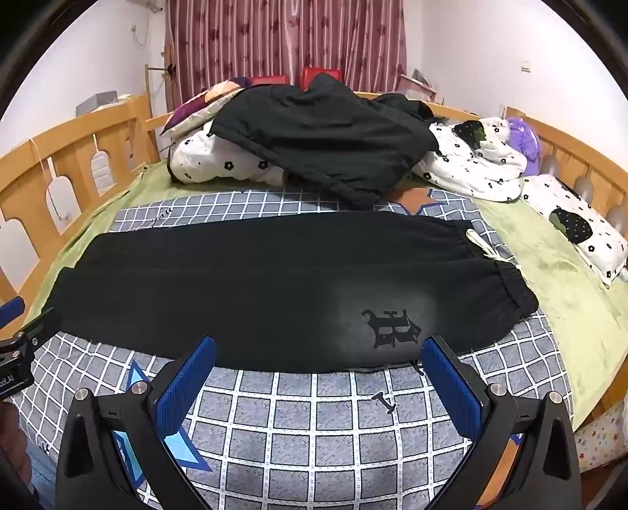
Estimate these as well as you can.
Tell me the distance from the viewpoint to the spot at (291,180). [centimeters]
60.9 centimeters
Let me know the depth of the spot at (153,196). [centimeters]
65.1 centimeters
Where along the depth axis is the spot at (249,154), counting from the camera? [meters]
0.569 meters
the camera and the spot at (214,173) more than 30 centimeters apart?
yes
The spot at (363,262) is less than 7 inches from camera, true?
no
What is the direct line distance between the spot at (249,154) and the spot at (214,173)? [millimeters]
118 millimeters
